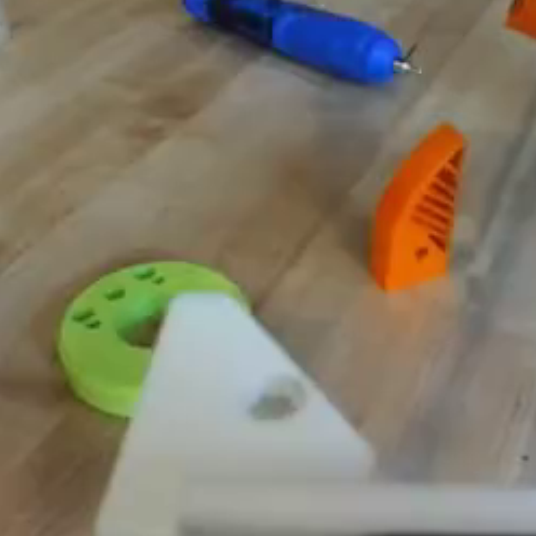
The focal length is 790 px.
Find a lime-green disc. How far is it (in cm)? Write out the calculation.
Location: (119, 307)
Opposite edges: (71, 386), (196, 266)
Size in pixels = sqrt((196 - 71)**2 + (386 - 266)**2) = 173 px
True size ~ 8.4 cm
Distance = focal length * true size / size in pixels = 790 * 8.4 / 173 = 38.4 cm
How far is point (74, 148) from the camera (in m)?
0.522
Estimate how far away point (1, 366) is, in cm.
36.7
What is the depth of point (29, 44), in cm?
64.3
